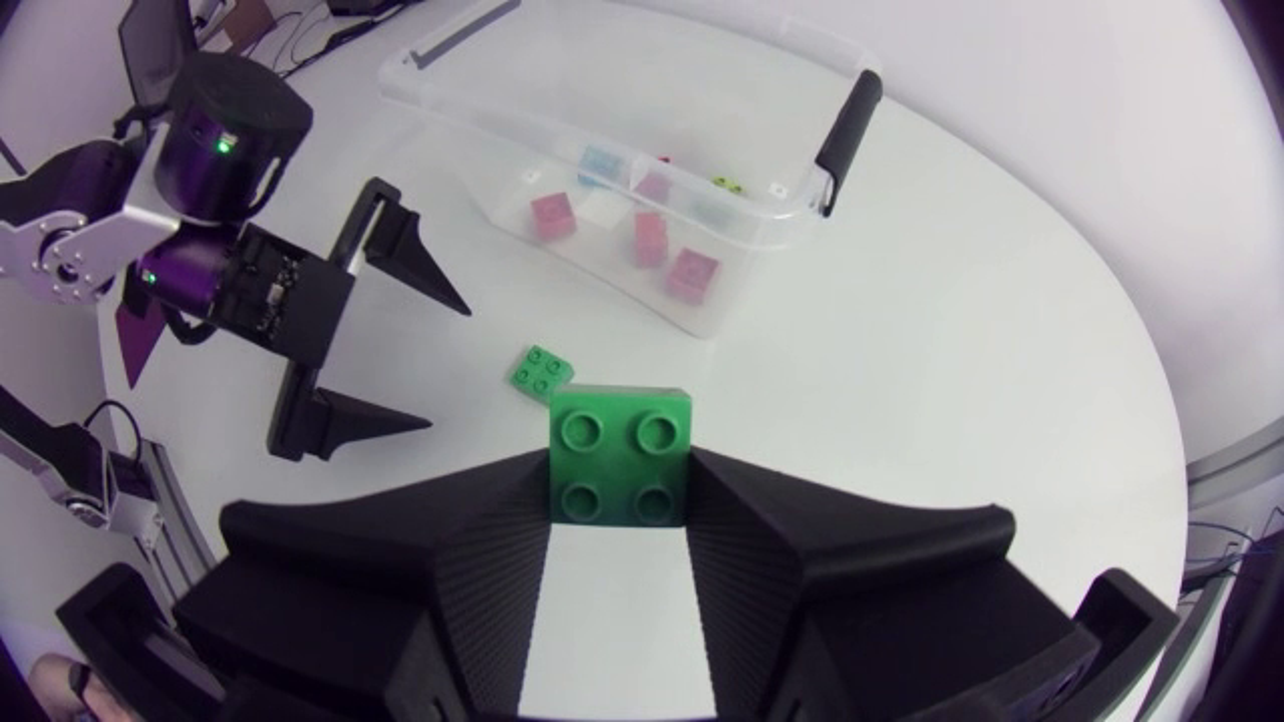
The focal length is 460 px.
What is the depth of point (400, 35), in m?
0.597
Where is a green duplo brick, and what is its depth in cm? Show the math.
Position in the image: (624, 460)
Edges: (550, 455), (689, 455)
Size in pixels = 689 - 550 = 139 px
Real size ≈ 3.0 cm
Distance = focal length × real size / size in pixels = 460 × 3.0 / 139 = 9.9 cm
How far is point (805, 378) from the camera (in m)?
0.316
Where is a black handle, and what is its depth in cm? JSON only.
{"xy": [849, 121], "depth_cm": 17.8}
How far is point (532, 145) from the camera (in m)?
0.198
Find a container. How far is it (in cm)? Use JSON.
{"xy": [462, 163], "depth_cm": 30.6}
